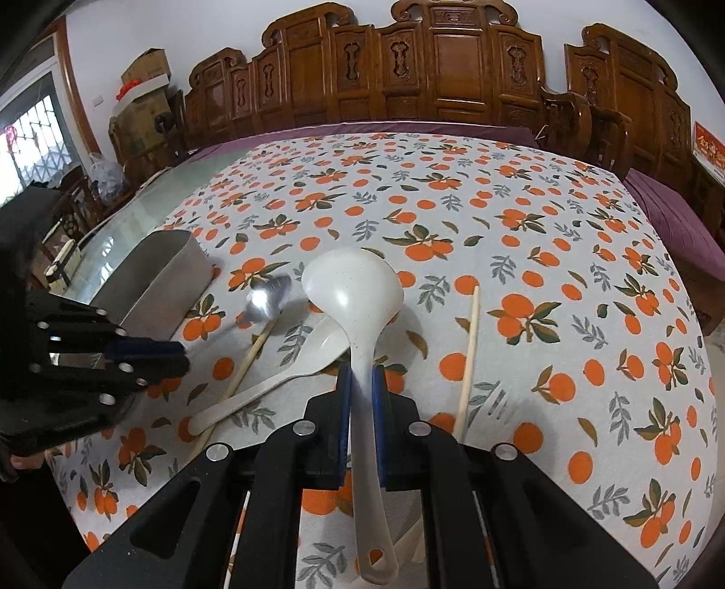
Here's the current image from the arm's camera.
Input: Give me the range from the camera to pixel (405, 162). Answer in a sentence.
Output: The z-distance from the camera to pixel (405, 162) is 38.6 centimeters.
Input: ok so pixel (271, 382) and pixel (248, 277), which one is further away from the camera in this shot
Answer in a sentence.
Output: For pixel (271, 382) versus pixel (248, 277), the deeper object is pixel (248, 277).
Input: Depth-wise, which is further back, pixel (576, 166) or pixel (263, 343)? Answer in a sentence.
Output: Between pixel (576, 166) and pixel (263, 343), the greater distance from the camera belongs to pixel (576, 166).
